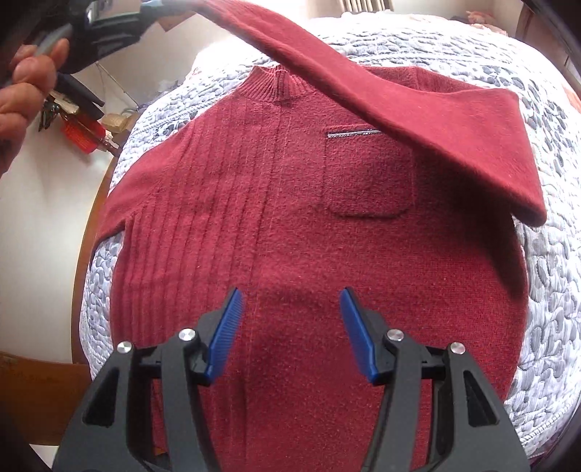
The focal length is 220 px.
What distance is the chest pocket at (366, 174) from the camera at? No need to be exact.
7 inches
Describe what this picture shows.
A dark red long-sleeved garment with a chest pocket lies on a white and grey quilted cover, with one part of it pulled up towards the top left and black gripper fingers with blue tips at the bottom.
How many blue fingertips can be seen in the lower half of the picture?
There are two blue fingertips in the lower half.
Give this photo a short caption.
Dark red top laid out on a quilted cover
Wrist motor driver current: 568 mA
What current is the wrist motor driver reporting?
The wrist motor driver is reporting 568 mA.
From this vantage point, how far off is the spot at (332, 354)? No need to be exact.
6 inches
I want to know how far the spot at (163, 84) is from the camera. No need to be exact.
59 inches
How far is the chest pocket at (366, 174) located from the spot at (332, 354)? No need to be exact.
6 inches
